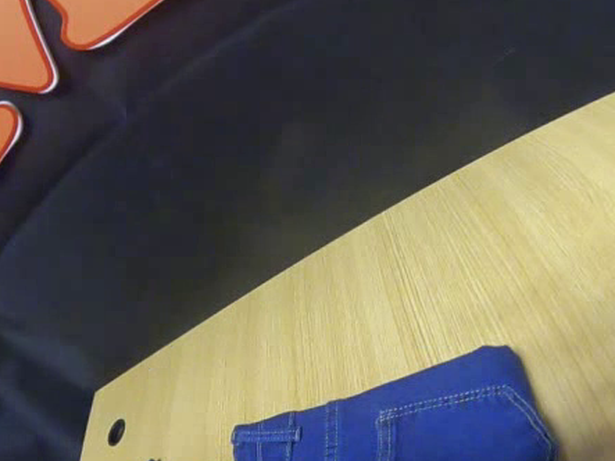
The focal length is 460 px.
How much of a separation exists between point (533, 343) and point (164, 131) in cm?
39.0

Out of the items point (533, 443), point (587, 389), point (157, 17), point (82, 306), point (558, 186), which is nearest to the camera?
point (533, 443)

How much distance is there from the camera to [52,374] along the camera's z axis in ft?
2.214

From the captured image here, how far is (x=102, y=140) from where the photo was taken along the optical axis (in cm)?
40.1

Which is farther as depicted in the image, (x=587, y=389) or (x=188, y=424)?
(x=188, y=424)

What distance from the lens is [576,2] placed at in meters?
0.347

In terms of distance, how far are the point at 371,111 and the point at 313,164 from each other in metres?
0.089

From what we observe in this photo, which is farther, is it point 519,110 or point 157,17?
point 519,110

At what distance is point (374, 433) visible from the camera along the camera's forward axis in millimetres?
249

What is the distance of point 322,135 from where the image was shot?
0.447 metres

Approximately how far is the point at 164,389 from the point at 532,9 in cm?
71.5

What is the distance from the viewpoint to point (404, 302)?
0.406m

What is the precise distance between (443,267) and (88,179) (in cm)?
37.9

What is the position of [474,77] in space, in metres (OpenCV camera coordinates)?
(0.164, -0.188, 0.414)

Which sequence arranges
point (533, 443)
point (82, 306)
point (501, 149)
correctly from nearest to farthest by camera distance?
point (533, 443)
point (501, 149)
point (82, 306)

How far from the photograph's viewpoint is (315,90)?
40.9 cm

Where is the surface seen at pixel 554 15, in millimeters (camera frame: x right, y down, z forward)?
(239, -270, 361)

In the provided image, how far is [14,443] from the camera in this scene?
0.675 metres

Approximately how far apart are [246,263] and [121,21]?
0.364m

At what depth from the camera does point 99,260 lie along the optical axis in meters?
0.511

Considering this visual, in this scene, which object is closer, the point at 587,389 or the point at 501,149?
the point at 587,389

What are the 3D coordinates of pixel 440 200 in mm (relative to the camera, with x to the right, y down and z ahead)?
(148, -41, 481)

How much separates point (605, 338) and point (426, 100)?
311 mm
